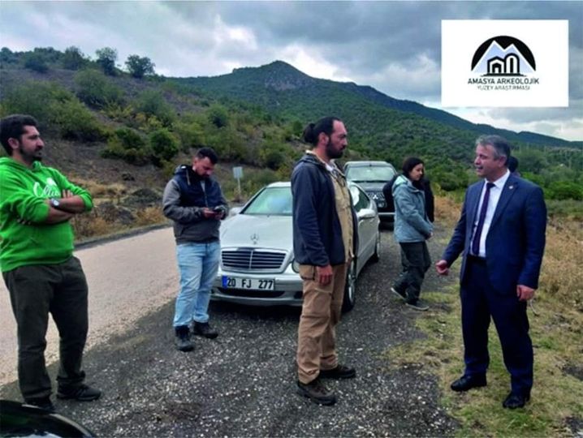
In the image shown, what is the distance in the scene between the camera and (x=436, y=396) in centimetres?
313

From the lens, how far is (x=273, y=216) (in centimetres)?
559

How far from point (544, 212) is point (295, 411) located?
7.09 ft

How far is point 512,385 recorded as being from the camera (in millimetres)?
3014

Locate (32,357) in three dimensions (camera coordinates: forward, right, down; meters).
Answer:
(2.79, -1.71, 0.92)

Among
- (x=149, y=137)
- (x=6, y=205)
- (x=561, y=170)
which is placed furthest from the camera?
(x=561, y=170)

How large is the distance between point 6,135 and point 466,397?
367 centimetres

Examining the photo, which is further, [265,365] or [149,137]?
[149,137]

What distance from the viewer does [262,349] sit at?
3973 millimetres

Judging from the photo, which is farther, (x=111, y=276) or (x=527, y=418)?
(x=111, y=276)

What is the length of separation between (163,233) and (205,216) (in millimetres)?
8255

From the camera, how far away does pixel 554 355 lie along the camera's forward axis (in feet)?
12.5

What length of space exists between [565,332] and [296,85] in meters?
78.5

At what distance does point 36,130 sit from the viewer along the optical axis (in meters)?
2.84

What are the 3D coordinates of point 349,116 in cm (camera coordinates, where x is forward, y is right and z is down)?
(6325, 871, -1541)

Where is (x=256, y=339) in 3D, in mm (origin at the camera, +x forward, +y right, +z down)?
(4215, -345, 1205)

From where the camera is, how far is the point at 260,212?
5.84 meters

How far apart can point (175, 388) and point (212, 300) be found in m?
1.74

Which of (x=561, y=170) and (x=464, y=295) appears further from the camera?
(x=561, y=170)

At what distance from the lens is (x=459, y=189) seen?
32125mm

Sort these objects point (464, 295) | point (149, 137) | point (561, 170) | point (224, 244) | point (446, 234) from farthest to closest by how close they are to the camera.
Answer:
point (561, 170), point (149, 137), point (446, 234), point (224, 244), point (464, 295)

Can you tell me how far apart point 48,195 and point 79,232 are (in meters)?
9.42

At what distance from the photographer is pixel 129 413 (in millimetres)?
2975
